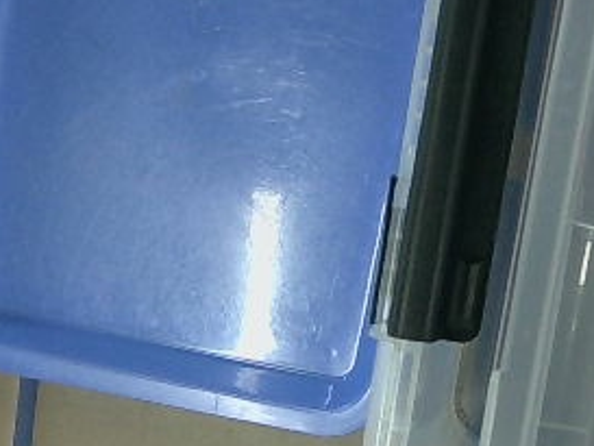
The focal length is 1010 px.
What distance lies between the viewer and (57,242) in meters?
0.553

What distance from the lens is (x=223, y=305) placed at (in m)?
0.538

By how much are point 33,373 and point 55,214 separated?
8.3 cm

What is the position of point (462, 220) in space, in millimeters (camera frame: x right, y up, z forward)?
(56, 1, 341)

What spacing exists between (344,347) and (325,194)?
0.080 meters

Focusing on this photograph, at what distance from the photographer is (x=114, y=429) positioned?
55.6cm

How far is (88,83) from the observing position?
0.543m

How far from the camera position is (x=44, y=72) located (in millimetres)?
547

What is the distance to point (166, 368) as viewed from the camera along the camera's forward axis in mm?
532

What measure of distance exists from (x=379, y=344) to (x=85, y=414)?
0.825 feet

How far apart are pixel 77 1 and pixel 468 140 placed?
0.909ft

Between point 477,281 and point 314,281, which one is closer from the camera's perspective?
point 477,281

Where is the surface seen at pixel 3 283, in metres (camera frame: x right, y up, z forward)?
(-0.153, -0.033, 0.561)

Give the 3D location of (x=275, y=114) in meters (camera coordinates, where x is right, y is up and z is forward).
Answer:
(-0.010, 0.055, 0.525)

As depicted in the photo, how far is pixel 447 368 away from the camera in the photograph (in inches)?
14.16

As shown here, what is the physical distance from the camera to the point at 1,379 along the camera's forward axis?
22.30 inches

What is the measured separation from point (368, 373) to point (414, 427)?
166 millimetres

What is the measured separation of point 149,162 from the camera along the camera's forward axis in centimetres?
54.0

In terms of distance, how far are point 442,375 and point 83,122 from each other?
26.7cm

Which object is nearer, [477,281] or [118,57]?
[477,281]
